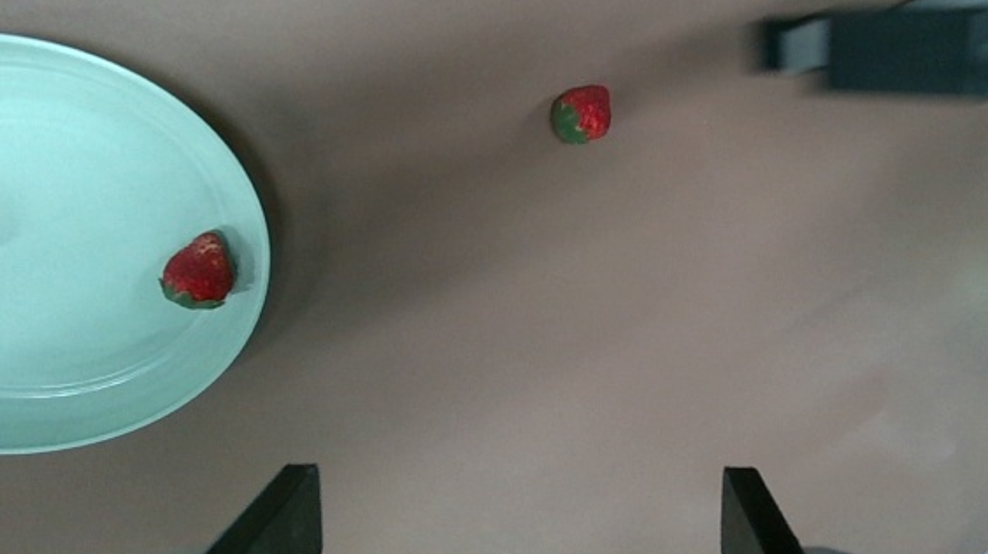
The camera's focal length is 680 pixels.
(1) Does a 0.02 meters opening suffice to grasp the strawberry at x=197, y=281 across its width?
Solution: No.
